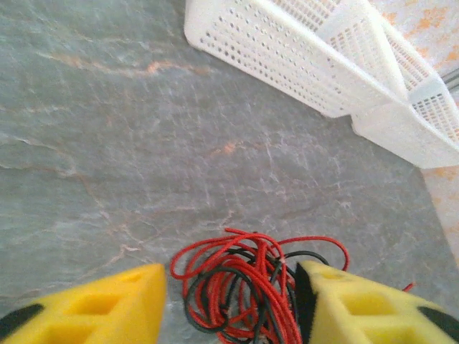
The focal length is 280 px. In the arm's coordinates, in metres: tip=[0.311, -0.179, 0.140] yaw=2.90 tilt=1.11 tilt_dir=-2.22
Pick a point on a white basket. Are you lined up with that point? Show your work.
White basket: pixel (265, 37)
Going straight down, the gripper lands at: (110, 303)
Error right in the image ≈ 0.087 m
Error up in the image ≈ 0.253 m
Image right, in the arm's axes = (cos(yaw), sin(yaw)) = (cos(2.90), sin(2.90)) = (-0.971, 0.239)
Image up, in the arm's axes = (-sin(yaw), cos(yaw)) = (-0.239, -0.971)
Move = error right × image right + error up × image up = 0.087 × (-0.971, 0.239) + 0.253 × (-0.239, -0.971) = (-0.145, -0.225) m
Goal = tip + move = (0.311, -0.179) + (-0.145, -0.225) = (0.166, -0.404) m
Distance to move = √((-0.145)² + (-0.225)²) = 0.268 m
Lined up (within 0.02 m)? 0.268 ≥ 0.02, so no
